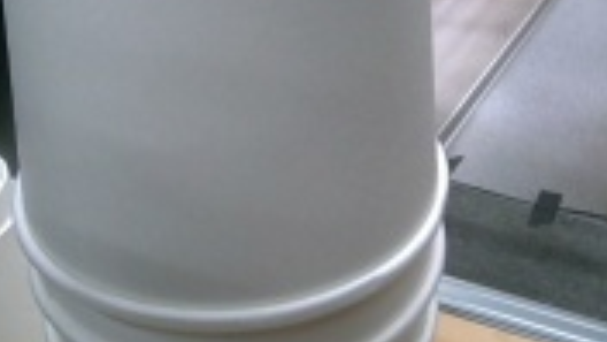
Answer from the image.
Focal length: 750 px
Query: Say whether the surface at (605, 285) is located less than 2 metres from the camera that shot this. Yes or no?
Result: Yes
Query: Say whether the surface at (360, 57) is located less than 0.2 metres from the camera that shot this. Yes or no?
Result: Yes
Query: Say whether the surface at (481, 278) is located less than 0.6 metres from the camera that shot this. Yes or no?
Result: No
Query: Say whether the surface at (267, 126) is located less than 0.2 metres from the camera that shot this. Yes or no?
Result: Yes
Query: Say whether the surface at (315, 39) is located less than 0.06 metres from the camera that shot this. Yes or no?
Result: No
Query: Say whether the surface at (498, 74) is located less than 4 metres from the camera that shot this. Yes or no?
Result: Yes
